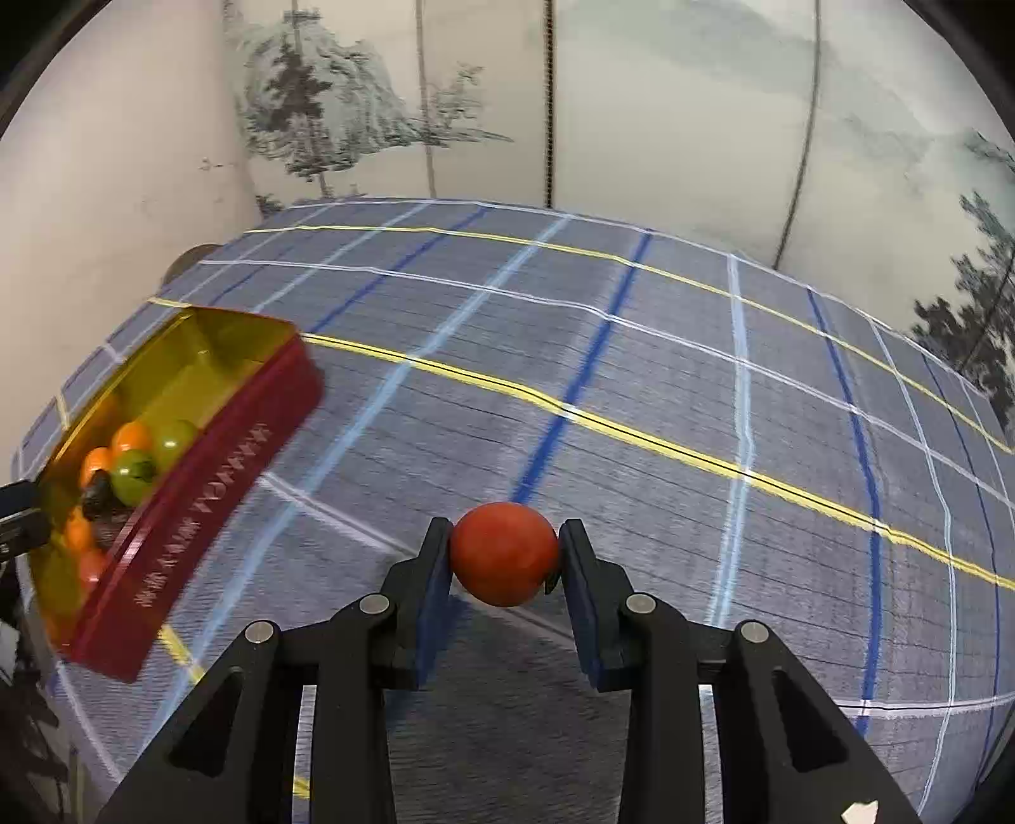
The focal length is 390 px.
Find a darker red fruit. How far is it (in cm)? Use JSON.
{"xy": [505, 550], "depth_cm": 10.0}
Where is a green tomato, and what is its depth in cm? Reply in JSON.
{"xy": [174, 436], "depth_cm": 16.6}
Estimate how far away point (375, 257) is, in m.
0.36
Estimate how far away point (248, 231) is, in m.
0.53
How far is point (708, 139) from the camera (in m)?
0.48
